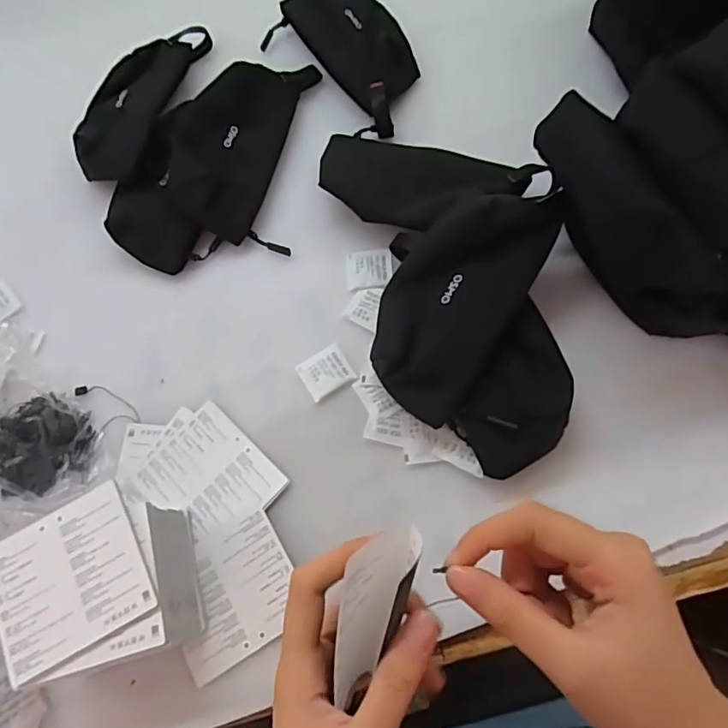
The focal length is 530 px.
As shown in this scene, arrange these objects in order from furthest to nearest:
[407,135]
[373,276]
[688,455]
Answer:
1. [407,135]
2. [373,276]
3. [688,455]

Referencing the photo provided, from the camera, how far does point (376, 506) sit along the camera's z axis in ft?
1.342

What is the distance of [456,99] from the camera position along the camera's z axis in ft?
1.811

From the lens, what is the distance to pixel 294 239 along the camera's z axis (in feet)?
1.665

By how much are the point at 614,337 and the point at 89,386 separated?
18.02 inches

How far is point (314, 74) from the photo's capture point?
577 millimetres

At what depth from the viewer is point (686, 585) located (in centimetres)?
37.5

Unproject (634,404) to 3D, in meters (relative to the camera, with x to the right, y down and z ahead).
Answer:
(0.216, 0.033, 0.425)

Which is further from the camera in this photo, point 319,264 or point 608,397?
point 319,264

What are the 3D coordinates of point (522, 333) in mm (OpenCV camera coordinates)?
(121, -23, 406)

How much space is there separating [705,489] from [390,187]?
0.359 m

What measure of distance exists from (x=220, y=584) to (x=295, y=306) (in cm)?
23.8

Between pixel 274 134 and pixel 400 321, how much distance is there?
10.51 inches

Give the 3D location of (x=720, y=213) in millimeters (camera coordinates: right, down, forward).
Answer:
(225, -95, 335)

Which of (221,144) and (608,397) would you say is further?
(221,144)

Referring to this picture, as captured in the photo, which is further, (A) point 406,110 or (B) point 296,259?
(A) point 406,110

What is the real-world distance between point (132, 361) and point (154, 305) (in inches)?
2.28

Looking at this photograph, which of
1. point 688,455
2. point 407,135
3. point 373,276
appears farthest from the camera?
point 407,135

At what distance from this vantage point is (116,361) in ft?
1.584

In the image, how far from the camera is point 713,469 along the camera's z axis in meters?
0.399

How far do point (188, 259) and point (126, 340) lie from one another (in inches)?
3.74

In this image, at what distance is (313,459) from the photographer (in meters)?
0.427

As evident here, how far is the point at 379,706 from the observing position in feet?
0.715
